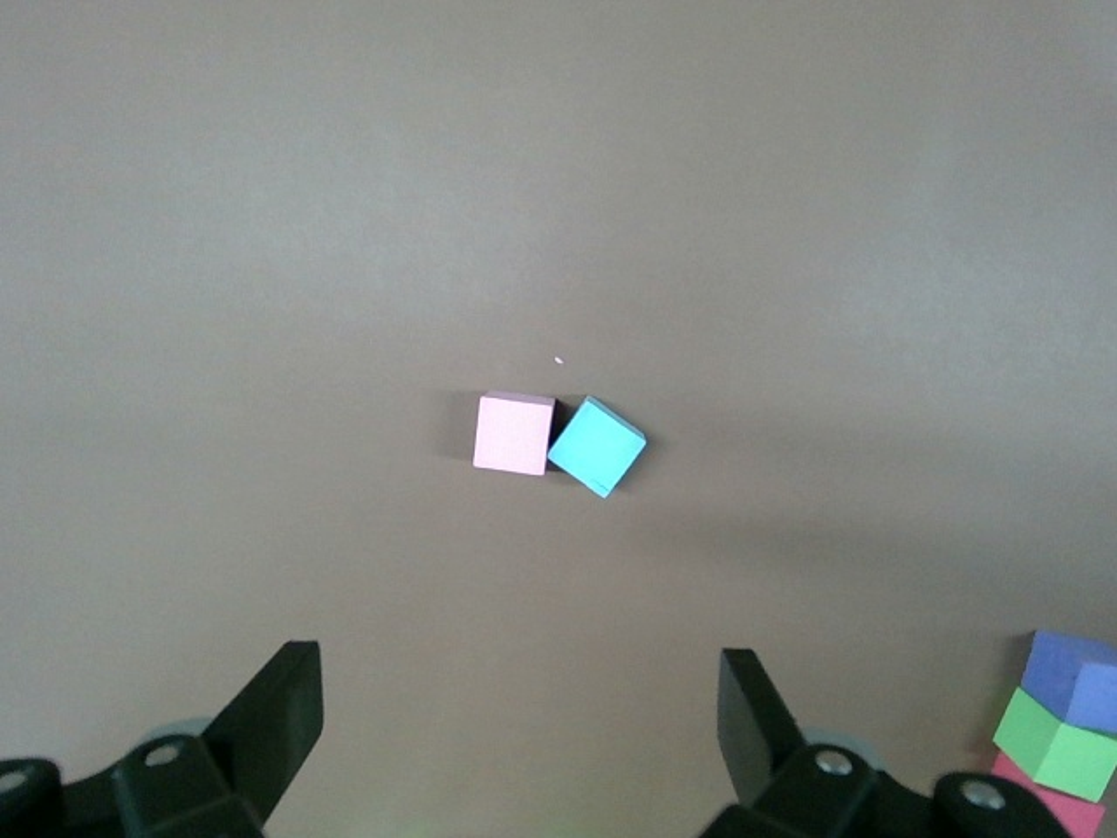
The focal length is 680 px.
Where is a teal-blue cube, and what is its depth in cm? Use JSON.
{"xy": [599, 446], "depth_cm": 55.8}
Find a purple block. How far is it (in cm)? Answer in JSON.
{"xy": [1072, 671], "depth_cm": 58.2}
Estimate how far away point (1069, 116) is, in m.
0.564
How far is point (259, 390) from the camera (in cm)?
62.5
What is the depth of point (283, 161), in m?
0.593
